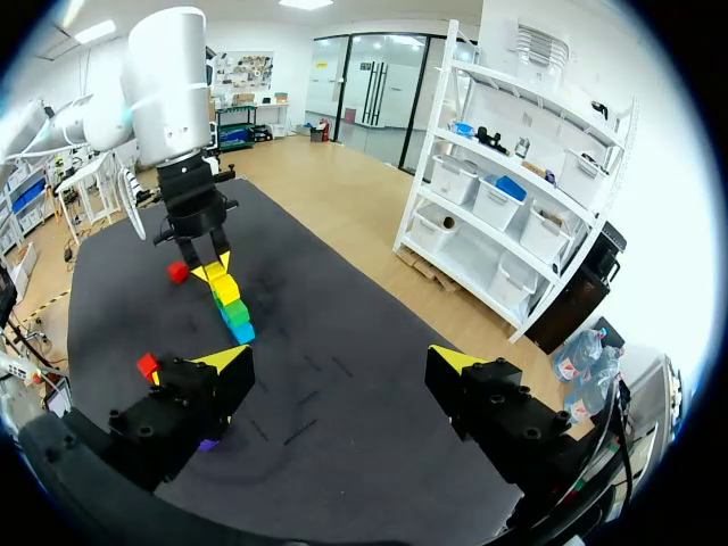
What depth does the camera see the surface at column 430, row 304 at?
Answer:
Approximately 147.9cm
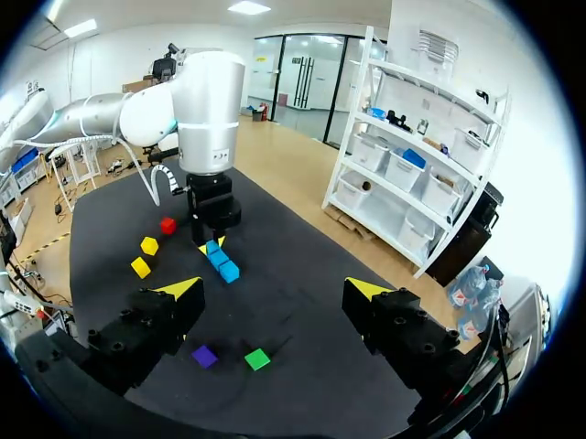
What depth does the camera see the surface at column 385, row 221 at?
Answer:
Approximately 157.2cm
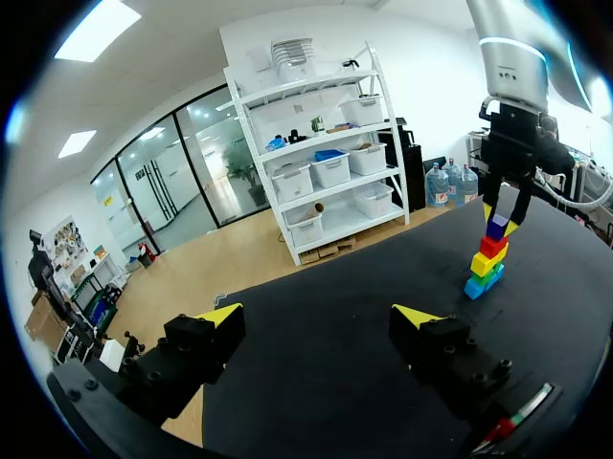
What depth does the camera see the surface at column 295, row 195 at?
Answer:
Approximately 152.1cm
